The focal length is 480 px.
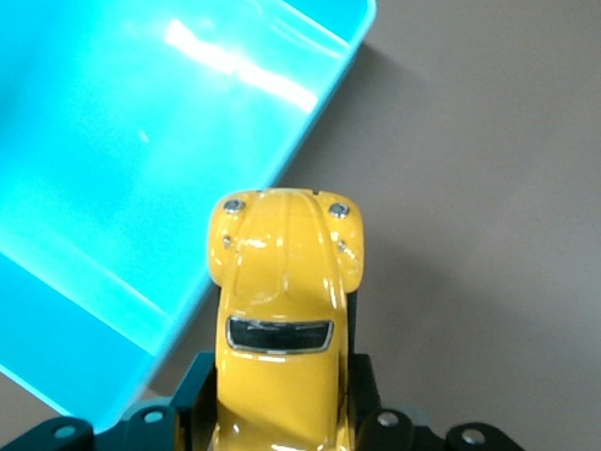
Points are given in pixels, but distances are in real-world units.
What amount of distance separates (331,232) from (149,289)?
11.77 inches

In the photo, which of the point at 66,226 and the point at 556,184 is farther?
the point at 66,226

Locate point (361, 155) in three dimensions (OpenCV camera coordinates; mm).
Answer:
(48, -56, 373)

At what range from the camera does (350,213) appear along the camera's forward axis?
146 millimetres

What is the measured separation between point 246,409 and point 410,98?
29.1cm

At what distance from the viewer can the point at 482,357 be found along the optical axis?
1.254 feet

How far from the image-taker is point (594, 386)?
37.6 cm

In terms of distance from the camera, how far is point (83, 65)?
0.391 metres

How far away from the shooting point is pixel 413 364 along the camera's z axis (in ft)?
1.277

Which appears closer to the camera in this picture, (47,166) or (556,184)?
(556,184)

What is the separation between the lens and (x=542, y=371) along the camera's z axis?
14.90 inches

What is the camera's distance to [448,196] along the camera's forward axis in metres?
0.370

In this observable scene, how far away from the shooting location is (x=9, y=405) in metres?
0.433

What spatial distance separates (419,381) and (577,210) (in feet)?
0.608

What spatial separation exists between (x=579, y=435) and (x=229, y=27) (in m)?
0.435

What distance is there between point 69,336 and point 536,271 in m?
0.368

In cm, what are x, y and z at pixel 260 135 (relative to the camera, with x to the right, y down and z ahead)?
(-3.2, -7.2, 38.0)

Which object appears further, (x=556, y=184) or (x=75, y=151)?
(x=75, y=151)

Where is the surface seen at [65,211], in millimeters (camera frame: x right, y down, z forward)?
(-200, -12, 406)

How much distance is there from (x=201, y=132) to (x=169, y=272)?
0.391ft

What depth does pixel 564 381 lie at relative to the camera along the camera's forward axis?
37.8 centimetres
